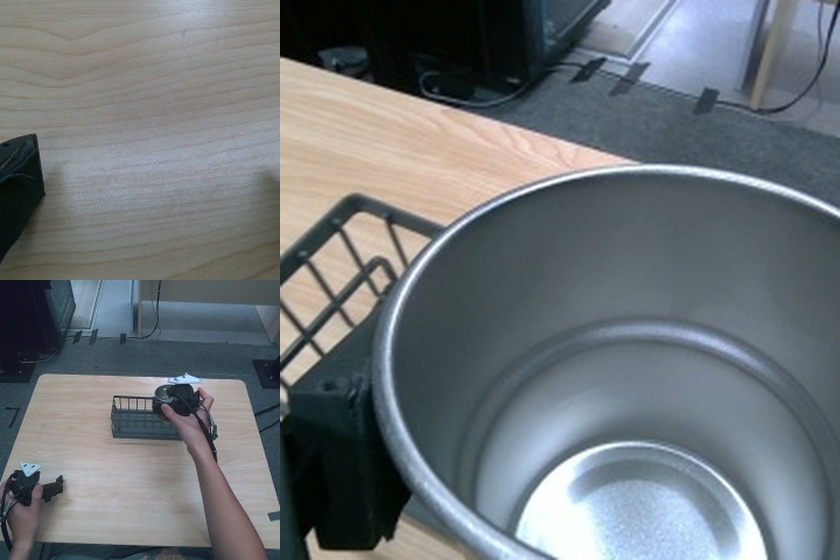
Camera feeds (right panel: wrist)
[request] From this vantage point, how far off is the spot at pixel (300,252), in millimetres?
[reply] 223 millimetres
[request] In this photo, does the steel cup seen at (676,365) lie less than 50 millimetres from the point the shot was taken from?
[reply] no
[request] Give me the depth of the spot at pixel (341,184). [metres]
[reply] 0.400 metres
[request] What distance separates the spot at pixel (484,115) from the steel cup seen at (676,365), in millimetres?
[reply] 1494 millimetres
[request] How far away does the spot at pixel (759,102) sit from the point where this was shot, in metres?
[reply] 1.456 metres
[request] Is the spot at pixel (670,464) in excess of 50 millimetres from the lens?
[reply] yes
